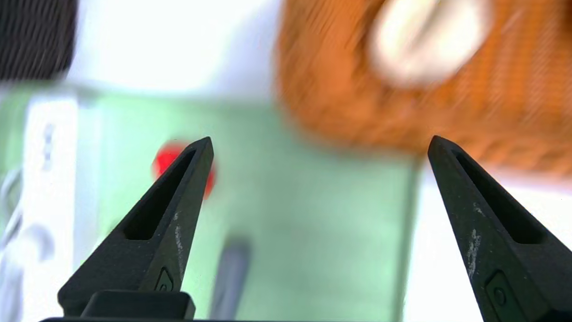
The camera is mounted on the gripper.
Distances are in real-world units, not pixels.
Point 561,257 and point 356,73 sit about 0.174 m from each other.
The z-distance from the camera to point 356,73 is 0.221 m.
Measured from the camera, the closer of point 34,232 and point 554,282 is point 554,282.
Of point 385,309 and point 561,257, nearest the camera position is point 561,257.
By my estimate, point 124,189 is 0.279 m from the camera.
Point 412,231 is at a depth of 0.227 m.
